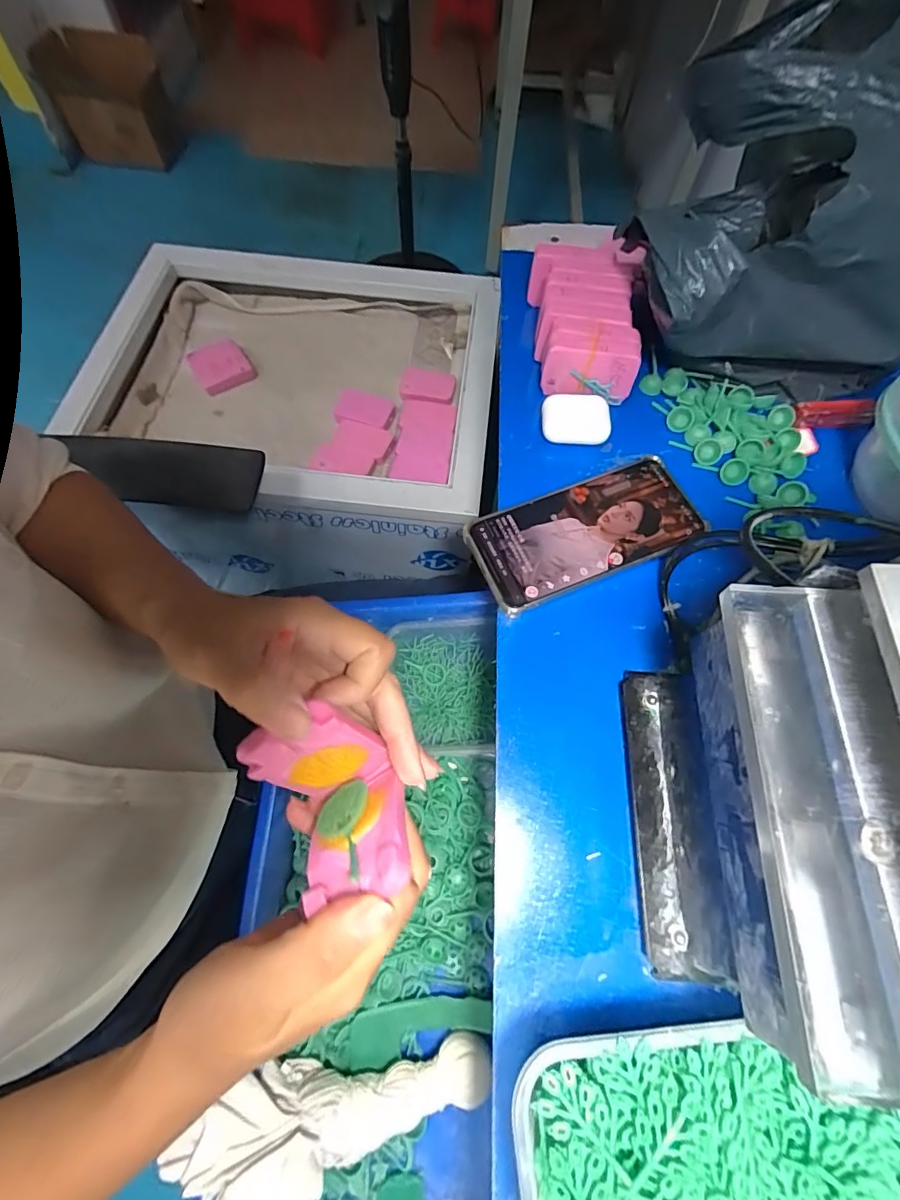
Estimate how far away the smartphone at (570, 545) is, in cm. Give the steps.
Edges: (482, 572), (682, 492)
True size across the view ~ 15.4 cm
Size in pixels = sqrt((682 - 482)**2 + (572 - 492)**2) = 215 px
Focal length ~ 490 px
Distance from the camera = focal length * true size / size in pixels = 490 * 15.4 / 215 = 35.1 cm
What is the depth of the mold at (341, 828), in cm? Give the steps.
Edges: (309, 704), (392, 899)
True size across the view ~ 9.5 cm
Size in pixels = sqrt((392 - 309)**2 + (899 - 704)**2) = 212 px
Distance from the camera = focal length * true size / size in pixels = 490 * 9.5 / 212 = 22.0 cm
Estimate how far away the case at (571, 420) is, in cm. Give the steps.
Edges: (540, 421), (611, 421)
True size across the view ~ 5.6 cm
Size in pixels = 611 - 540 = 71 px
Distance from the camera = focal length * true size / size in pixels = 490 * 5.6 / 71 = 38.6 cm
